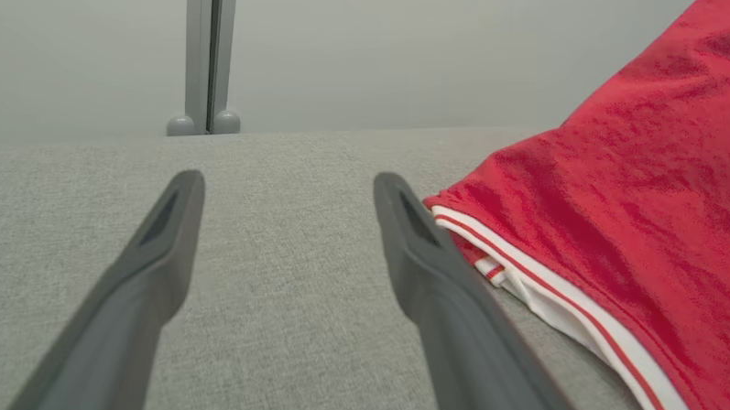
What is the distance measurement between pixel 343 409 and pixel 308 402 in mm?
14

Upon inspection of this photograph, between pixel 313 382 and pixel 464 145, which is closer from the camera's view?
pixel 313 382

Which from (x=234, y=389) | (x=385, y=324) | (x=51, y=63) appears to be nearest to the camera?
(x=234, y=389)

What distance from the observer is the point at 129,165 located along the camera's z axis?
30.1 centimetres

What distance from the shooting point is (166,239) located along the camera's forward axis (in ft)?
0.256

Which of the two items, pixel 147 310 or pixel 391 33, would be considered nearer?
pixel 147 310

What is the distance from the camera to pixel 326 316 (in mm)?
224

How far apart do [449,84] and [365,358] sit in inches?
26.97

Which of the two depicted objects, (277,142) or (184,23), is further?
(184,23)

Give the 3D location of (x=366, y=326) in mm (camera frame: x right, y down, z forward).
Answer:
(0, 57, 225)

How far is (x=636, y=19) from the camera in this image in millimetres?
889

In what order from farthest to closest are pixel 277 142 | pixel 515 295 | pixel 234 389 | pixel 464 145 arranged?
pixel 464 145
pixel 277 142
pixel 515 295
pixel 234 389

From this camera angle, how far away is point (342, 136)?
0.404 m

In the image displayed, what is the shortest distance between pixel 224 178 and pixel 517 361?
270 mm

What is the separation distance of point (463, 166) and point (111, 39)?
1.545 ft

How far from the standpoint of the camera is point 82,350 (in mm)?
60

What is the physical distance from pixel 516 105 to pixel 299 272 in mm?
779

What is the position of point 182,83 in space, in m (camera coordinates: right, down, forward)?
(-0.263, -0.175, 0.607)

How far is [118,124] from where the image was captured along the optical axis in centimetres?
60.1

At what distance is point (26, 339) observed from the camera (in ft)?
0.575

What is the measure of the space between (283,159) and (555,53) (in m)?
0.712

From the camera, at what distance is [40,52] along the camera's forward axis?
501 mm

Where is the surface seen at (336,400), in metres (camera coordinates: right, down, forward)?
(-0.012, 0.079, 0.191)
